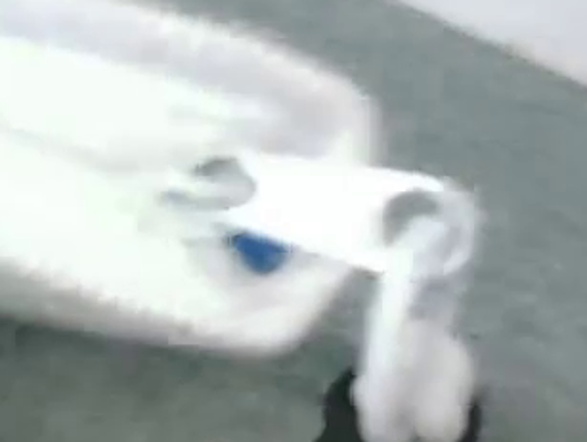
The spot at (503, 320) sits 29.7 cm from the camera.
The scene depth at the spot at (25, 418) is 25.0 cm.
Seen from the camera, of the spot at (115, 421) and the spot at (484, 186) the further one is the spot at (484, 186).
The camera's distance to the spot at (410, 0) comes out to 40.4 cm.
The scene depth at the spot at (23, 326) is 26.8 cm.
